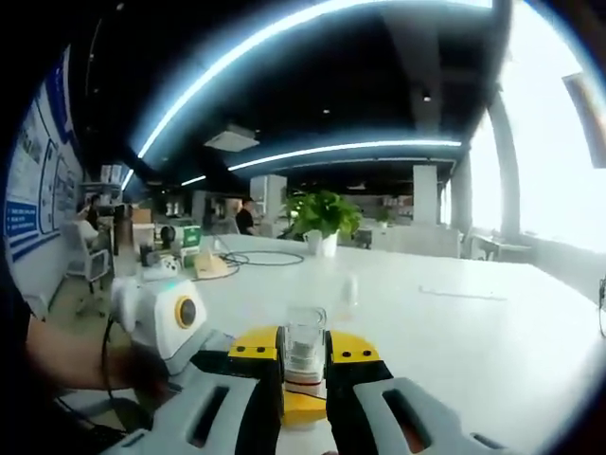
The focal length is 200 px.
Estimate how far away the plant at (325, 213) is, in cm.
94.4
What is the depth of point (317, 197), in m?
0.91
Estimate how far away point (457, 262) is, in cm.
89.2
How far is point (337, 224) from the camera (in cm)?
90.0
